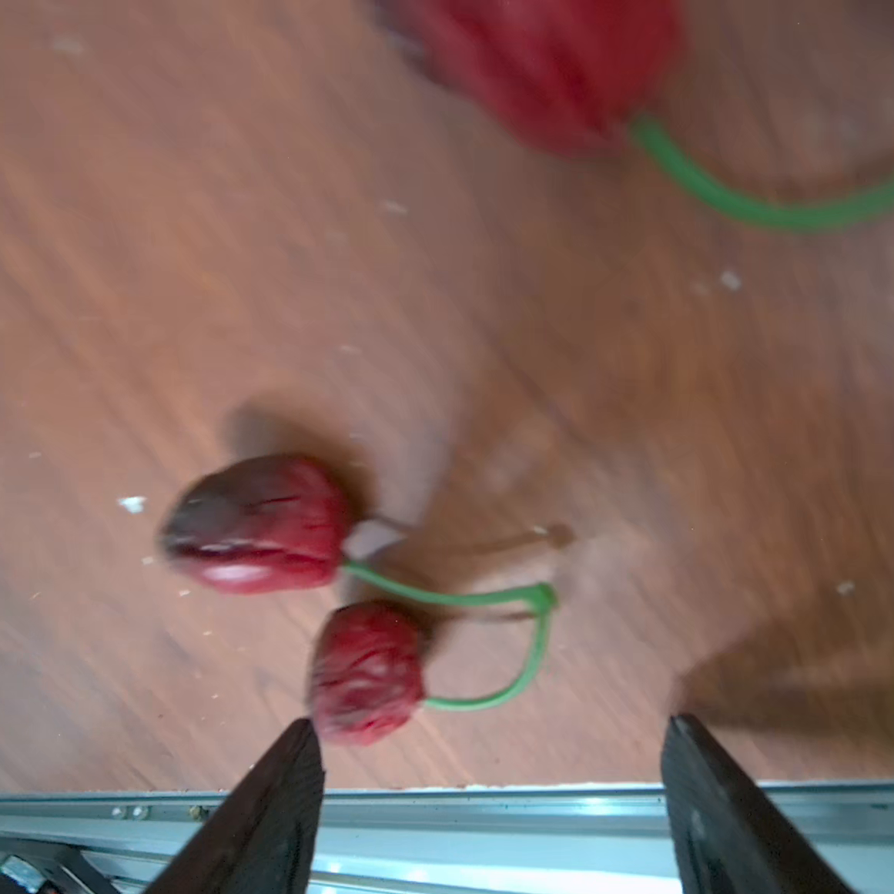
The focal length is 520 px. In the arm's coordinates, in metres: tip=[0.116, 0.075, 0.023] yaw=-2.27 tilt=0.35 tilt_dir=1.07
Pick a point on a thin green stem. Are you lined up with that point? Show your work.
Thin green stem: at (534, 594)
Spot straight below the gripper: (518, 661)
Gap right in the image: about 0.002 m
Gap up in the image: about 0.019 m
Image right, in the arm's axes = (cos(yaw), sin(yaw)) = (cos(-2.27), sin(-2.27)) = (-0.644, -0.765)
Image up, in the arm's axes = (-sin(yaw), cos(yaw)) = (0.765, -0.644)
Move = gap right * image right + gap up * image up = 0.002 * (-0.644, -0.765) + 0.019 * (0.765, -0.644) = (0.013, -0.014) m
New position = tip + move = (0.116, 0.075) + (0.013, -0.014) = (0.129, 0.061) m
Length of the move = sqrt(0.013^2 + (-0.014)^2) = 0.019 m
Lined up (within 0.02 m)? 0.019 < 0.02, so yes
